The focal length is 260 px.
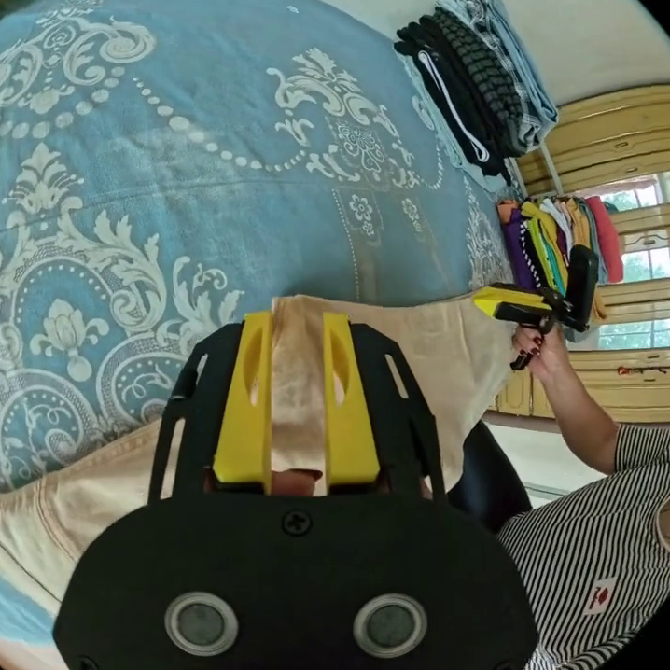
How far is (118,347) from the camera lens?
18.8 cm

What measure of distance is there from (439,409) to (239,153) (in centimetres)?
52.2

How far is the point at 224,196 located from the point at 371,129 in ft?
1.209

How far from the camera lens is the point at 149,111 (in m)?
0.185

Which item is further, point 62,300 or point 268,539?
point 62,300

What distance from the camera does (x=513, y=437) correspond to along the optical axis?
2.096 meters

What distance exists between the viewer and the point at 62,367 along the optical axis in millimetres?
151

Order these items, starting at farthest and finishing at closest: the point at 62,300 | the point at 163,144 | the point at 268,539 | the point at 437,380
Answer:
the point at 437,380 → the point at 163,144 → the point at 62,300 → the point at 268,539

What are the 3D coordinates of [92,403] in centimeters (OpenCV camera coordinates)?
(-22.0, 6.7, 17.0)

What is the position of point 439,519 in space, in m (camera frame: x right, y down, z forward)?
(0.026, 0.043, 0.051)

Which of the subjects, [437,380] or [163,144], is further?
[437,380]

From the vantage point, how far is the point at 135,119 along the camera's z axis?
17.6 centimetres

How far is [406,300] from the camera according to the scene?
0.444 metres

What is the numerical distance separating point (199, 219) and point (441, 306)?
17.17 inches

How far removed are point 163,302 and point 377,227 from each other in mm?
338

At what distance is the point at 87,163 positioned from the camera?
0.151 m

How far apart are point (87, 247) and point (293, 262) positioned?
231 mm

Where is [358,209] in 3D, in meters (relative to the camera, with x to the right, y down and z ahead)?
(0.041, -0.195, 0.384)

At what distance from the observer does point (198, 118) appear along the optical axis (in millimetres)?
224

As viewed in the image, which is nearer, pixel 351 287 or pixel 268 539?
pixel 268 539

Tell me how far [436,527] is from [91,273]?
29.3 cm

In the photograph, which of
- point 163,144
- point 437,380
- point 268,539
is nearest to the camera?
point 268,539

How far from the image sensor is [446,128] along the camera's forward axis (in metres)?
0.603
